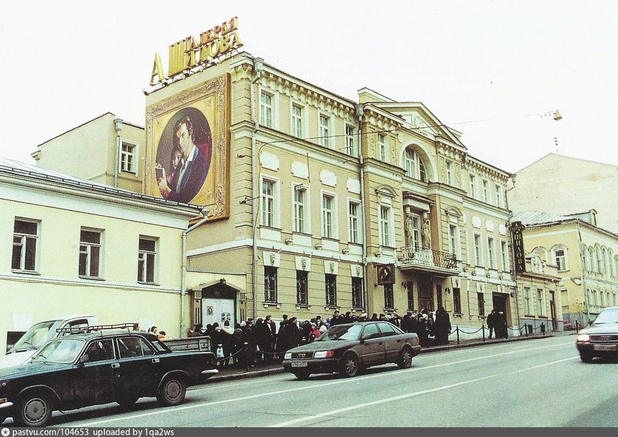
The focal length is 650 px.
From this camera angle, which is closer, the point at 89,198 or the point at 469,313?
the point at 89,198

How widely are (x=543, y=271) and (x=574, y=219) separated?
864cm

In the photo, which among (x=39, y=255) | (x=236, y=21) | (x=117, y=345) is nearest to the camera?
(x=117, y=345)

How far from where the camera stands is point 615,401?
1056cm

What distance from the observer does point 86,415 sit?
12102mm

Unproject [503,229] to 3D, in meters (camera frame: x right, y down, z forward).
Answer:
(14.27, 0.78, 47.50)

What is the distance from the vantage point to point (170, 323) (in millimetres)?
22391

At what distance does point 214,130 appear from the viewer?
2861 cm

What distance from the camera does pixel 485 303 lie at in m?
42.8

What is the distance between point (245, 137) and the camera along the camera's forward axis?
89.9ft

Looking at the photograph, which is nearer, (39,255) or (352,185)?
(39,255)

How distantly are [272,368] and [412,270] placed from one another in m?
15.4

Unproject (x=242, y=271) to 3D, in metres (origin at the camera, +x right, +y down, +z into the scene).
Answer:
(-2.69, 2.15, 26.08)

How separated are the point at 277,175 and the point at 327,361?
1336cm

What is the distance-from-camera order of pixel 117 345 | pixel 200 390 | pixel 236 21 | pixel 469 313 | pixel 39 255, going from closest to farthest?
pixel 117 345 → pixel 200 390 → pixel 39 255 → pixel 236 21 → pixel 469 313

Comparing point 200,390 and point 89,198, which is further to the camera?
point 89,198

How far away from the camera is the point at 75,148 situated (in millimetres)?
34031

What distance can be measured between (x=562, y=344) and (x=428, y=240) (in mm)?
12008

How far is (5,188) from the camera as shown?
18438mm

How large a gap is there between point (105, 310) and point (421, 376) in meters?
10.4

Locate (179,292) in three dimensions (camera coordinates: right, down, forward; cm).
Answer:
(-457, 263, 2292)

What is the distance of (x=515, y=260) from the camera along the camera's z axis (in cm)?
4684

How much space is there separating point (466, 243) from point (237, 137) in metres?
19.8
